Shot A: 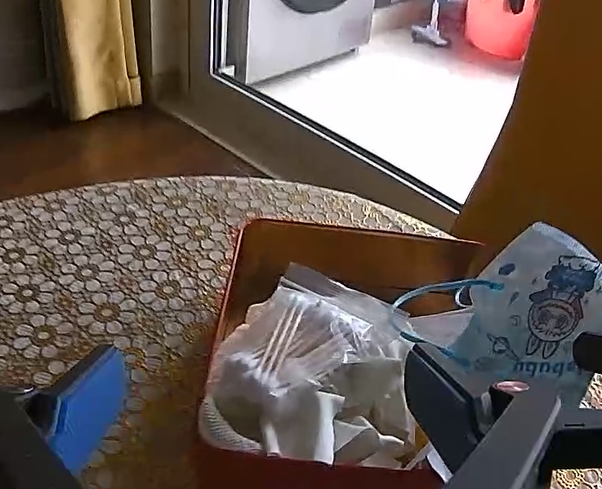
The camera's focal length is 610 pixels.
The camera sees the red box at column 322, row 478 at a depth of 289 millimeters.
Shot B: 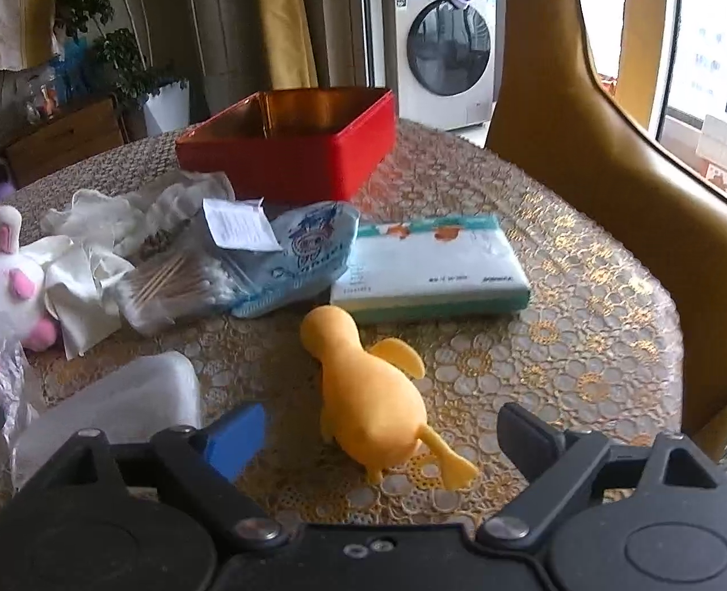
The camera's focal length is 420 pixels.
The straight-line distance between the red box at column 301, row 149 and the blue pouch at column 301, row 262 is 105 millimeters.
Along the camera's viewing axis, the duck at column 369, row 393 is 171 millimeters out.
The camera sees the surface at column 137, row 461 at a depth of 79 millimeters.
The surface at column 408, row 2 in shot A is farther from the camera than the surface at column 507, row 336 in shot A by 1949 millimeters.
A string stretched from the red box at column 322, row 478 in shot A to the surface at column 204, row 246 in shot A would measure 237 millimeters.
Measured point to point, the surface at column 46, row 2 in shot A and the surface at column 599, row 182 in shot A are 1259 millimeters apart.
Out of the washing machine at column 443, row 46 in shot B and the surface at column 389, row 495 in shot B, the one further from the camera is the washing machine at column 443, row 46 in shot B.
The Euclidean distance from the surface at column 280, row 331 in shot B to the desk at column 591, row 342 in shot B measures 189 millimeters.
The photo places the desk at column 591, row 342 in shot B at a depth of 226 millimeters.
